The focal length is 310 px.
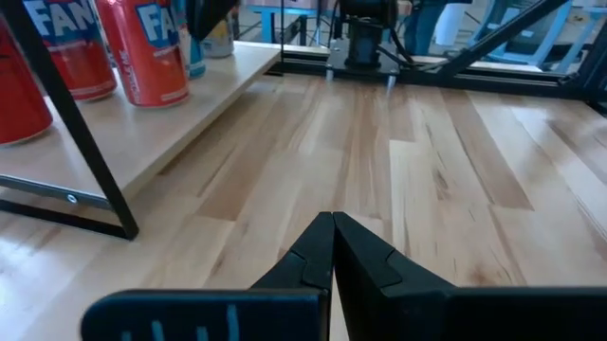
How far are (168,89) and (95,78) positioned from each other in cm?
8.3

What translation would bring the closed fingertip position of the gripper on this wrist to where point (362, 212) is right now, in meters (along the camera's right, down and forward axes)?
(0.042, 0.017, 0.169)

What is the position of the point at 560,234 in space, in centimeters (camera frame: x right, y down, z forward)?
(22.0, 5.3, 26.2)

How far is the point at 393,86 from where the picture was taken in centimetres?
53.0

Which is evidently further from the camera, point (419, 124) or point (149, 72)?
point (419, 124)

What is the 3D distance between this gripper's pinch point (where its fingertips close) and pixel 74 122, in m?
0.164

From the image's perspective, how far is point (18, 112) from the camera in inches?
10.05

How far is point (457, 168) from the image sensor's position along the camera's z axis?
1.112 ft

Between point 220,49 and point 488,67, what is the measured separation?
1.580 ft

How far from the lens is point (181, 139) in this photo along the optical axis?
289 millimetres

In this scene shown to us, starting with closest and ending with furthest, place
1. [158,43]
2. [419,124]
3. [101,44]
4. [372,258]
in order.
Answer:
[372,258]
[158,43]
[101,44]
[419,124]

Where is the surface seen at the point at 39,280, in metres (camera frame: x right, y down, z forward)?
(-0.187, 0.076, 0.213)

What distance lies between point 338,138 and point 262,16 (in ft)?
4.643

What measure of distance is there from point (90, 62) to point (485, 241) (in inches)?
16.52

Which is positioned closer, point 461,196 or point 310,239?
point 310,239

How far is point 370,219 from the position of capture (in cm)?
27.2

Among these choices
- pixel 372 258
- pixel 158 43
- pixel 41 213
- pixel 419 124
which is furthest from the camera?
pixel 419 124

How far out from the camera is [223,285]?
21.5cm

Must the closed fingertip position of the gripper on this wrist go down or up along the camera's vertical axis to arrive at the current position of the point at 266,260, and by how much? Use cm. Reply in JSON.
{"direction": "down", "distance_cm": 4.8}

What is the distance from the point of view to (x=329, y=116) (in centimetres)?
43.2

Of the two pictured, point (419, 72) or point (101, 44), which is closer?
point (101, 44)

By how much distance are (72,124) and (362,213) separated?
0.727ft

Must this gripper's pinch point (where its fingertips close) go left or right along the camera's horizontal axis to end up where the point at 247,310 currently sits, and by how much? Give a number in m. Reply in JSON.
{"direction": "left", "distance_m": 0.017}

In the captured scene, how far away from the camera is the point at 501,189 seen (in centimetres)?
31.0

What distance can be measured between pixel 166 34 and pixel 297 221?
221mm

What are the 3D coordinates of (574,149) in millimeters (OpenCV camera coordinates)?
(335, -30, 378)

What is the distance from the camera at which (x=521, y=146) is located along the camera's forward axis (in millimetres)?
380
